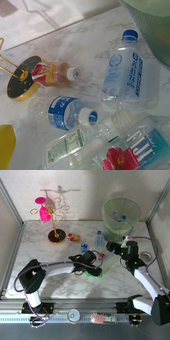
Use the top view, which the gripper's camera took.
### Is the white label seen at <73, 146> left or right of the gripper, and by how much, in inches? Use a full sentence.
The left/right gap between the gripper fingers and the white label seen at <73, 146> measures 1.7 in left.

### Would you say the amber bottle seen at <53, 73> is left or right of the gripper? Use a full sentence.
To center on the amber bottle seen at <53, 73>, the arm must translate left.

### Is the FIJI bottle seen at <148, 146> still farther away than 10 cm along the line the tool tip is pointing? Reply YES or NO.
NO

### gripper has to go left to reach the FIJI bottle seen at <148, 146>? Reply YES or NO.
NO

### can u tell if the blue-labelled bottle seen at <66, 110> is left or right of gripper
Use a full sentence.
To reach the blue-labelled bottle seen at <66, 110>, the hand has to go left.

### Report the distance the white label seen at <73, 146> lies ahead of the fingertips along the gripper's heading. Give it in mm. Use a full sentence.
Looking down the gripper's axis, the fingertips are behind the white label seen at <73, 146> by 121 mm.

